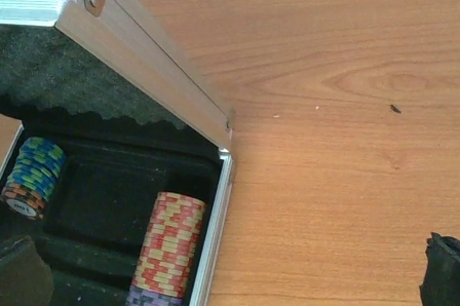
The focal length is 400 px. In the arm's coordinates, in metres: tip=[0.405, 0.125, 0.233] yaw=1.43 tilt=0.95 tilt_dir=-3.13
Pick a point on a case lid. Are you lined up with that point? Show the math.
Case lid: pixel (26, 20)
Going straight down, the gripper lands at: (297, 305)
Offset right in the image ≈ -0.063 m
Offset up in the image ≈ 0.070 m
Image right, in the arm's axes = (cos(yaw), sin(yaw)) = (cos(1.43), sin(1.43)) = (0.140, 0.990)
Image up, in the arm's axes = (-sin(yaw), cos(yaw)) = (-0.990, 0.140)
Move = offset right * image right + offset up * image up = -0.063 * (0.140, 0.990) + 0.070 * (-0.990, 0.140) = (-0.078, -0.053) m
Target = tip + move = (0.405, 0.125) + (-0.078, -0.053) = (0.327, 0.072) m
Distance to move = sqrt((-0.078)^2 + (-0.053)^2) = 0.094 m
Lined up (within 0.02 m)? 0.094 >= 0.02, so no
